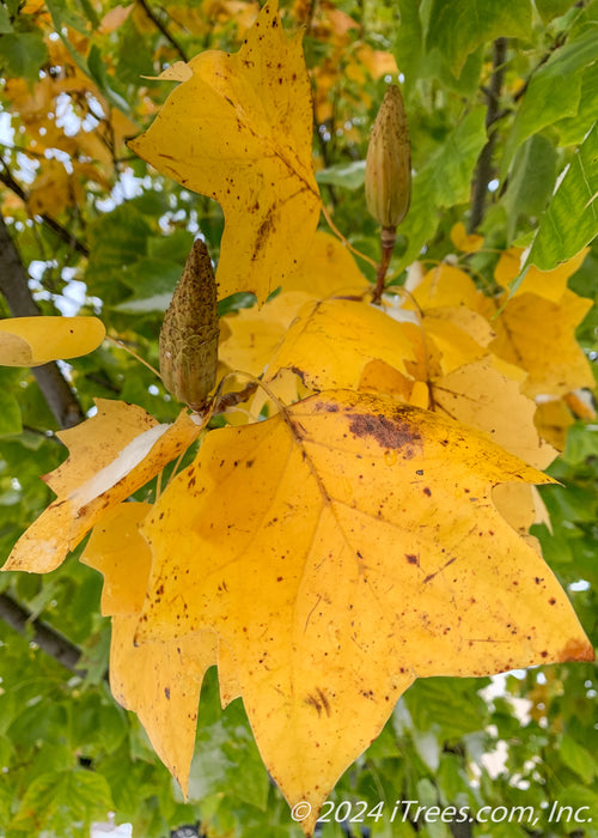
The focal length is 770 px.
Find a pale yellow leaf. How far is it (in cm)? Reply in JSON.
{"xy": [148, 663], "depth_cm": 28.7}
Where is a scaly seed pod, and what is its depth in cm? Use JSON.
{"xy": [191, 333], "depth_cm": 27.4}
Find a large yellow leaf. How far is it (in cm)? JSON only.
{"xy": [348, 574], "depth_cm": 25.3}
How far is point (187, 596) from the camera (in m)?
0.25
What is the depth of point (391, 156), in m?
0.34
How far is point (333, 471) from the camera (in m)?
0.27
